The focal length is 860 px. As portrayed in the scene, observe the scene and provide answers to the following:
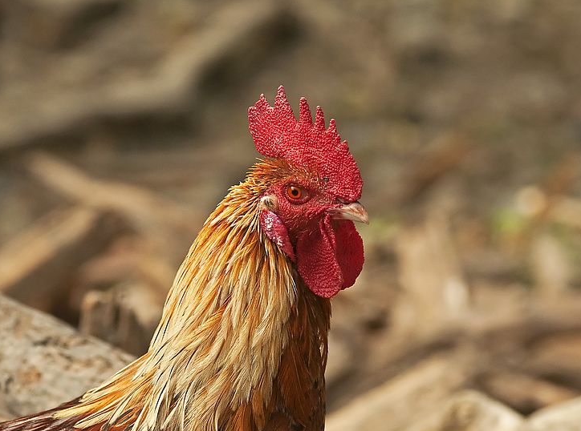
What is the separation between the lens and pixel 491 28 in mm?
11798

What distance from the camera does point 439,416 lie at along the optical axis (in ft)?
13.9

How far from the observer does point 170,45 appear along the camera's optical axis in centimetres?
1175

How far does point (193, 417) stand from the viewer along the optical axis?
252cm

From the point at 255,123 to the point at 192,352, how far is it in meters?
0.77

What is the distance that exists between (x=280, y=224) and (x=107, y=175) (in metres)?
6.85

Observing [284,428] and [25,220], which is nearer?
[284,428]

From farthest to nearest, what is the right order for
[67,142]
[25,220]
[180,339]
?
[67,142] → [25,220] → [180,339]

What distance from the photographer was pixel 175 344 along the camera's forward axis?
8.41 feet

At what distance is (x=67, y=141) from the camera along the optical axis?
9.66m

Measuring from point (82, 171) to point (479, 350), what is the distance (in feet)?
16.8

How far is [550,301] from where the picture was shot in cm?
614

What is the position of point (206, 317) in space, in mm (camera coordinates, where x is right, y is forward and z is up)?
(-249, 2545, -304)

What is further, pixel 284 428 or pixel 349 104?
pixel 349 104

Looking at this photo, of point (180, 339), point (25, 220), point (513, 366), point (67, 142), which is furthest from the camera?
point (67, 142)

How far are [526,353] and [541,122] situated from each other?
4906mm

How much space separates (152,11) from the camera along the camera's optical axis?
1240cm

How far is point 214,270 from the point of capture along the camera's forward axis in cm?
258

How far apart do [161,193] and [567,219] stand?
155 inches

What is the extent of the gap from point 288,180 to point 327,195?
0.13 meters

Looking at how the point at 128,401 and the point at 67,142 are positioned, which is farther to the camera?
the point at 67,142

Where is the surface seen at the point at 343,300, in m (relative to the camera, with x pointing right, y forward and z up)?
(0.39, 6.27, -0.62)

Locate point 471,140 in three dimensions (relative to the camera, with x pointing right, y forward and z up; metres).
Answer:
(2.02, 9.57, 0.84)
